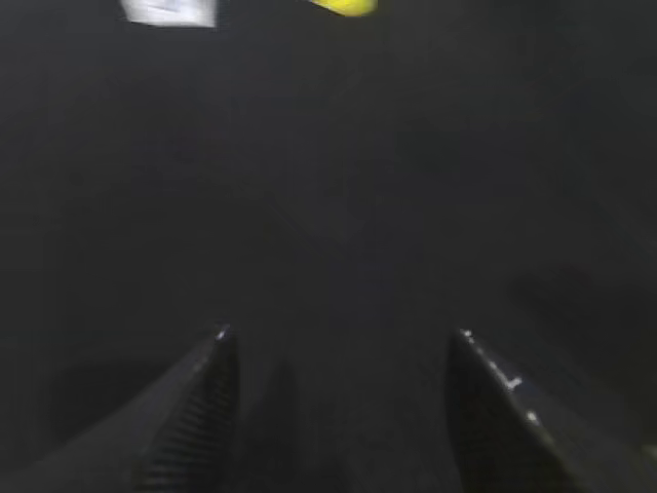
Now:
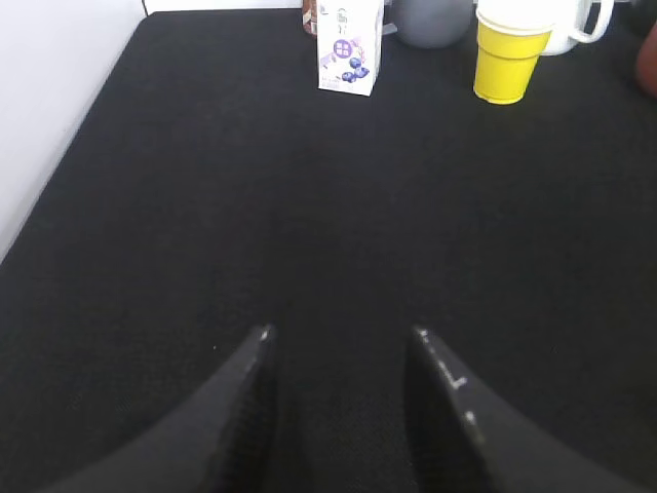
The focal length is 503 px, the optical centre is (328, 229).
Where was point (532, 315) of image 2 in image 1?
[428, 242]
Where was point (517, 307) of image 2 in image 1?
[413, 237]
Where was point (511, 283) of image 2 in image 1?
[403, 213]
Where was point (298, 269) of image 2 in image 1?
[179, 247]
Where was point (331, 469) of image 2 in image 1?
[255, 455]
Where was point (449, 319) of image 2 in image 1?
[348, 265]
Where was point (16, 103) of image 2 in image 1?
out of view
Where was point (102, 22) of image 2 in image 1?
out of view
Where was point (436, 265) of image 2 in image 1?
[327, 210]
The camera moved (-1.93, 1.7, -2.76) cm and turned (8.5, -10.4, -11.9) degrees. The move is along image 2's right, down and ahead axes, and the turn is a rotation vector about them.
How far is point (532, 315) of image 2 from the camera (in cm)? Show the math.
Same point in image 1: (428, 242)
Lens distortion: small
Without the rotation = (428, 242) rotated by (-8.5, 10.4, 11.9) degrees = (517, 352)
Shift in y = 352 − 315 = 37 px
Pixels from centre = 352 − 229 = 123 px
Depth = (focal length × move down − pixels from centre × move ahead) ÷ shift = (503 × 1.7 − 123 × (-2.76)) ÷ 37 = (855.1 − (-339.48)) ÷ 37 = 1194.58 ÷ 37 = 32.3 cm
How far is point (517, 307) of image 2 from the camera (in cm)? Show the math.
Same point in image 1: (413, 237)
Lens distortion: small
Without the rotation = (413, 237) rotated by (-8.5, 10.4, 11.9) degrees = (501, 343)
Shift in y = 343 − 307 = 36 px
Pixels from centre = 343 − 229 = 114 px
Depth = (focal length × move down − pixels from centre × move ahead) ÷ shift = (503 × 1.7 − 114 × (-2.76)) ÷ 36 = (855.1 − (-314.64)) ÷ 36 = 1169.74 ÷ 36 = 32.5 cm
